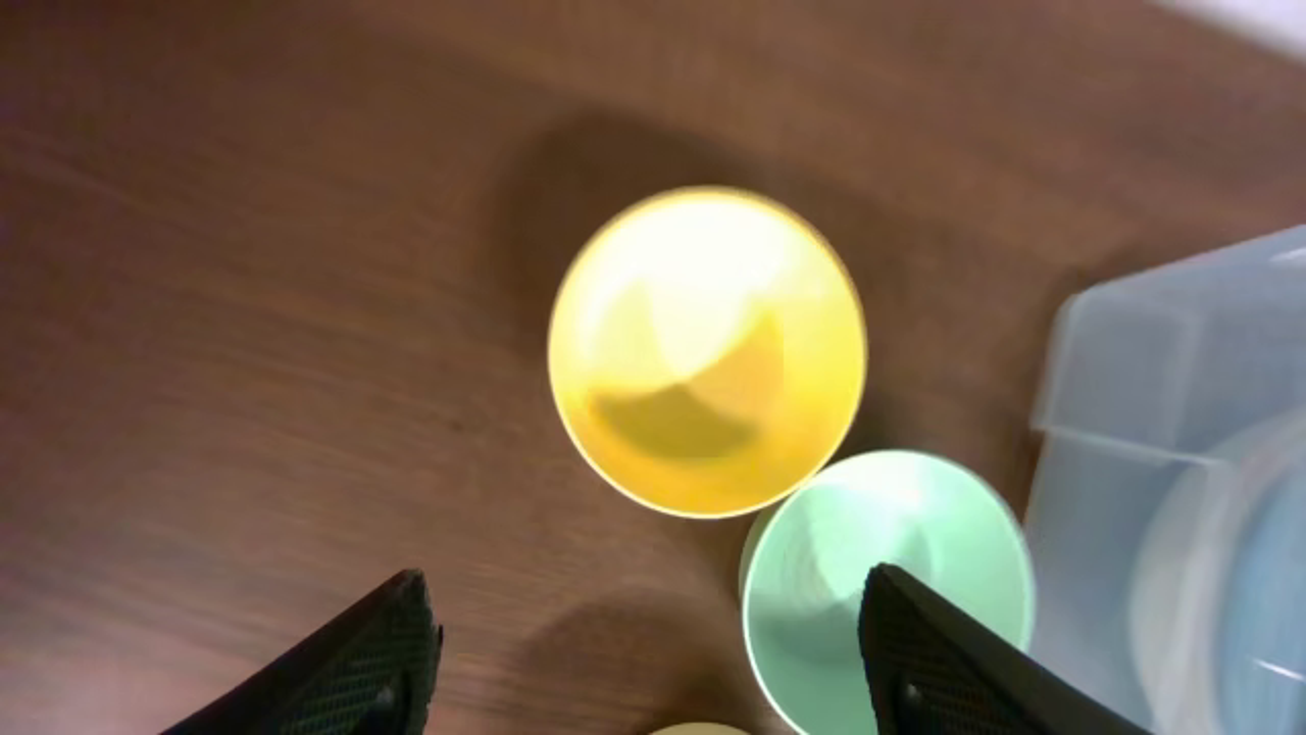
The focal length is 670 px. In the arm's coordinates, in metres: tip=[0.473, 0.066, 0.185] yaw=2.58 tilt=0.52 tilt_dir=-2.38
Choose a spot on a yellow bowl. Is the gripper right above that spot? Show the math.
Yellow bowl: pixel (705, 329)
Going straight down, the gripper lands at: (594, 477)
Gap right in the picture ≈ 0.050 m
Gap up in the picture ≈ 0.061 m
Picture right, in the arm's axes = (cos(yaw), sin(yaw)) = (cos(2.58), sin(2.58)) = (-0.846, 0.533)
Picture up, in the arm's axes = (-sin(yaw), cos(yaw)) = (-0.533, -0.846)
Move = gap right · picture right + gap up · picture up = 0.050 · (-0.846, 0.533) + 0.061 · (-0.533, -0.846) = (-0.075, -0.025) m
Target = tip + move = (0.473, 0.066) + (-0.075, -0.025) = (0.398, 0.041) m
Distance to move = √((-0.075)² + (-0.025)²) = 0.079 m
Lined up (within 0.02 m)? 0.079 ≥ 0.02, so no
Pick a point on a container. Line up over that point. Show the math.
Container: pixel (1168, 501)
Going straight down, the gripper lands at: (594, 477)
Gap right in the picture ≈ 0.262 m
Gap up in the picture ≈ -0.015 m
Picture right, in the arm's axes = (cos(yaw), sin(yaw)) = (cos(2.58), sin(2.58)) = (-0.846, 0.533)
Picture up, in the arm's axes = (-sin(yaw), cos(yaw)) = (-0.533, -0.846)
Move = gap right · picture right + gap up · picture up = 0.262 · (-0.846, 0.533) + (-0.015) · (-0.533, -0.846) = (-0.214, 0.152) m
Target = tip + move = (0.473, 0.066) + (-0.214, 0.152) = (0.259, 0.218) m
Distance to move = √((-0.214)² + 0.152²) = 0.262 m
Already lined up (within 0.02 m)? 0.262 ≥ 0.02, so no
